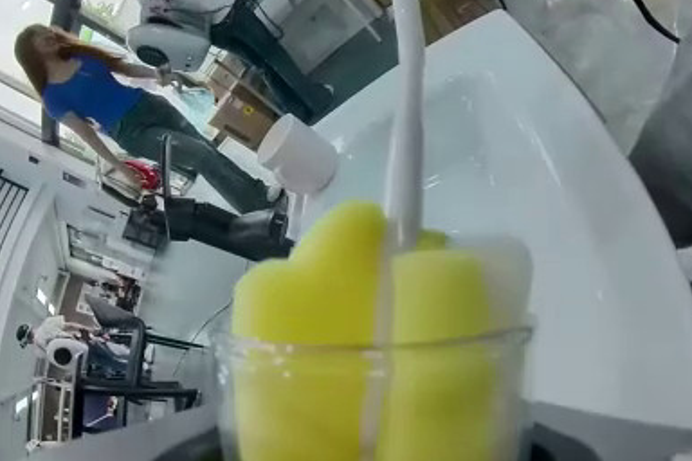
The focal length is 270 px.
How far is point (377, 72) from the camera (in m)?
1.548
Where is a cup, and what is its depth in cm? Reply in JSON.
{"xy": [300, 159], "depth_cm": 33.5}
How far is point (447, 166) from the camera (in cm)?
27.8
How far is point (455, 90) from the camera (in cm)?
29.8
